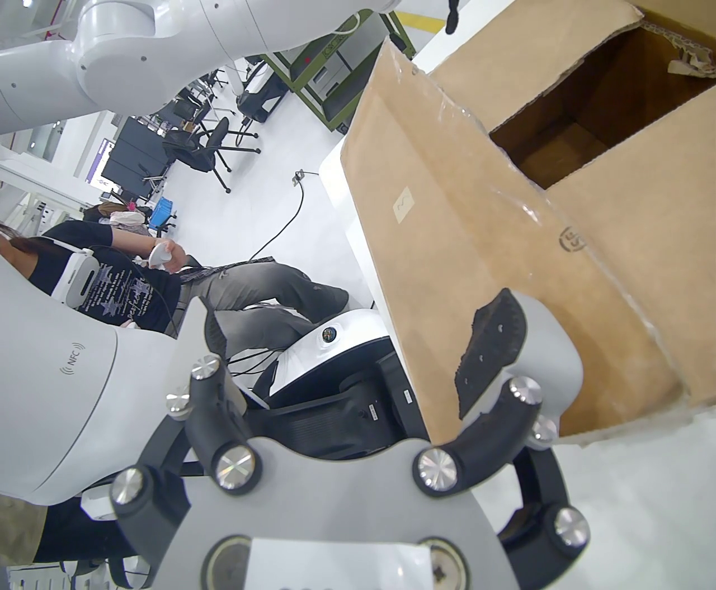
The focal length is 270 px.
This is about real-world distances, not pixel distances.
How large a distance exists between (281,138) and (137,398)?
2.631 metres

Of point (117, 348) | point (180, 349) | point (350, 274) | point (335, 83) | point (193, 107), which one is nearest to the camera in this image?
point (180, 349)

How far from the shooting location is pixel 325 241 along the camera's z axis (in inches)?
60.01

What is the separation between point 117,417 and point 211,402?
0.322 metres

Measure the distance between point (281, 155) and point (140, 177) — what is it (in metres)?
3.333

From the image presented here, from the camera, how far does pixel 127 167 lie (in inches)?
156.87

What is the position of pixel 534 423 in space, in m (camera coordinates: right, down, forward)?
(0.045, 0.033, 0.062)

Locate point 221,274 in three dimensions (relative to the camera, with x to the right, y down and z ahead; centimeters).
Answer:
(-45.5, -5.0, 94.2)

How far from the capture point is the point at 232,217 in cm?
246.4

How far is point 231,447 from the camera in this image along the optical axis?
0.198ft

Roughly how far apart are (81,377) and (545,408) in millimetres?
394

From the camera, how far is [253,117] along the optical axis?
273.6 centimetres

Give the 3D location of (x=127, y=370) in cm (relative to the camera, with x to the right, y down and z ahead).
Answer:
(-26.6, 9.7, 31.1)

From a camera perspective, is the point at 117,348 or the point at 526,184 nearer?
the point at 526,184

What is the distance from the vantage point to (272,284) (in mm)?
939

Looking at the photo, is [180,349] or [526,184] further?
[526,184]

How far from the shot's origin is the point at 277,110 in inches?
107.33

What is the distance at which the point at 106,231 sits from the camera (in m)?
0.847

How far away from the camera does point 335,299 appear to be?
1.113m

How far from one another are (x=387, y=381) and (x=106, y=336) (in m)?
0.631

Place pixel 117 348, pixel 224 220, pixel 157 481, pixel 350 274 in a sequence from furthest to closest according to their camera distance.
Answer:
pixel 224 220
pixel 350 274
pixel 117 348
pixel 157 481

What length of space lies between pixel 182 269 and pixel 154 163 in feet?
14.376

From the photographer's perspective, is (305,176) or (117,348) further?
(305,176)
